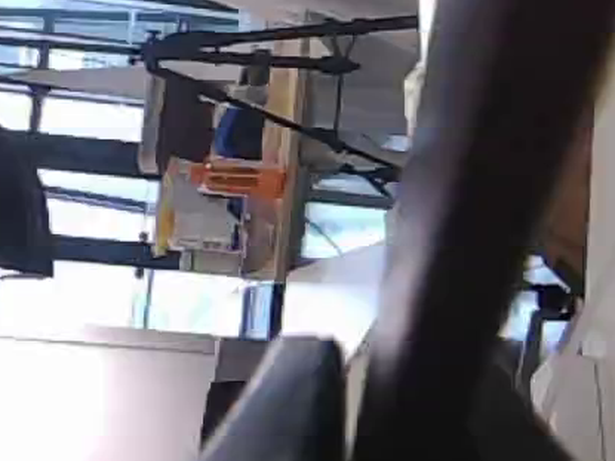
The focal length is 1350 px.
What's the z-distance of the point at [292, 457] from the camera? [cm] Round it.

about 9 cm

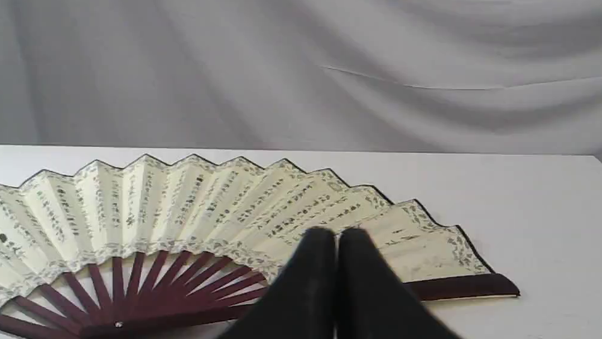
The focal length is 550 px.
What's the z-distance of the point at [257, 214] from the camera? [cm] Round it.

about 55 cm

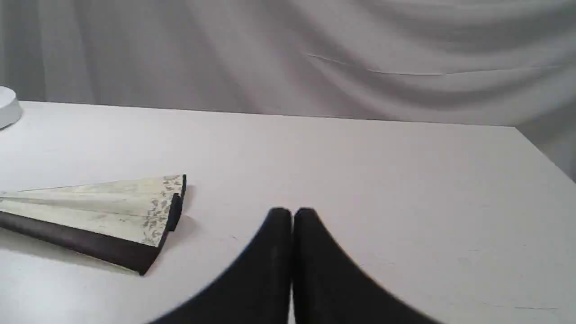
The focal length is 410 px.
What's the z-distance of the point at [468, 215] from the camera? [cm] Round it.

about 47 cm

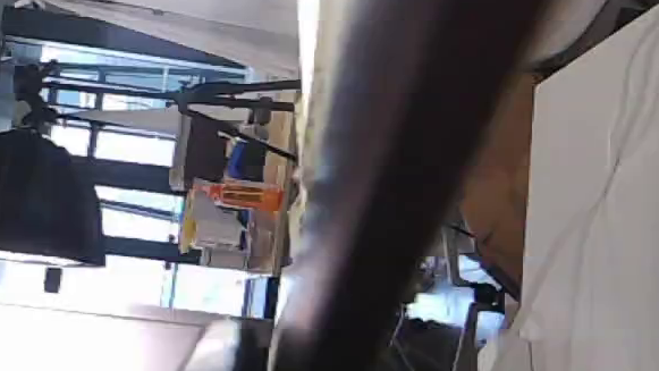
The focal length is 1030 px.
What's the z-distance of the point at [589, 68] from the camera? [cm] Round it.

about 89 cm

